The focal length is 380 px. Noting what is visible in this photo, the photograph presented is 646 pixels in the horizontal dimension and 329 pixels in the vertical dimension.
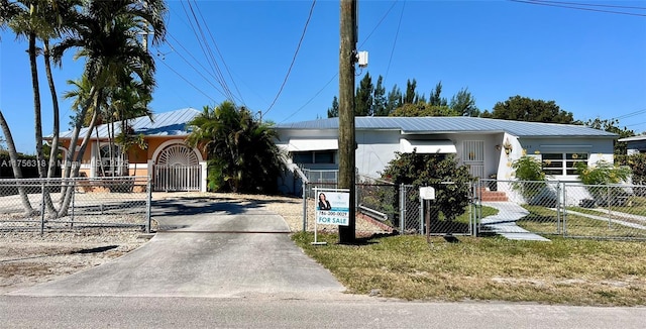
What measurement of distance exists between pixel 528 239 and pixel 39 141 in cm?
1340

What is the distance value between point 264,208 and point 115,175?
11.5 metres

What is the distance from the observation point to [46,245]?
813 centimetres

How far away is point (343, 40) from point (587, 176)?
12.8 m

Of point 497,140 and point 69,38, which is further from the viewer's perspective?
point 497,140

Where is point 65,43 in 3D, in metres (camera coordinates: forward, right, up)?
(11.19, -7.55, 3.53)

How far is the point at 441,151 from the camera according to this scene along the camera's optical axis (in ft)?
55.8

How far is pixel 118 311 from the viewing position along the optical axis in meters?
4.40

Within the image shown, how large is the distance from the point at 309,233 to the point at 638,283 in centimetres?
612

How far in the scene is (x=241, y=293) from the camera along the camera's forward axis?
514cm

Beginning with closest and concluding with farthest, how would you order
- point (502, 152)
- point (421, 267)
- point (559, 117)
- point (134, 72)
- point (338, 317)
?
point (338, 317), point (421, 267), point (134, 72), point (502, 152), point (559, 117)

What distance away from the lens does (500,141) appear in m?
17.6

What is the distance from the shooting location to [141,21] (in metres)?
12.2

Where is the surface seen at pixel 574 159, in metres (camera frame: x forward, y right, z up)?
(16.53, 10.89, 0.20)

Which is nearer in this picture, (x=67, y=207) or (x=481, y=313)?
(x=481, y=313)

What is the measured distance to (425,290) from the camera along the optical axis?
206 inches

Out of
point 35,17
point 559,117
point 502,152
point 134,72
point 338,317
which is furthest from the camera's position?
point 559,117

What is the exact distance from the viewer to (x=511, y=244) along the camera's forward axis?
8.29 m

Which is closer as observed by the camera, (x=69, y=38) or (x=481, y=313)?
(x=481, y=313)

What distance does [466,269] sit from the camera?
6332 mm

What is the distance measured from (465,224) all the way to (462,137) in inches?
355

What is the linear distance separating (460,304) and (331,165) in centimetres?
1486

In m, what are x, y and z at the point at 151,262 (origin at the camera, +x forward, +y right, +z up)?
(6.72, -3.01, -1.73)
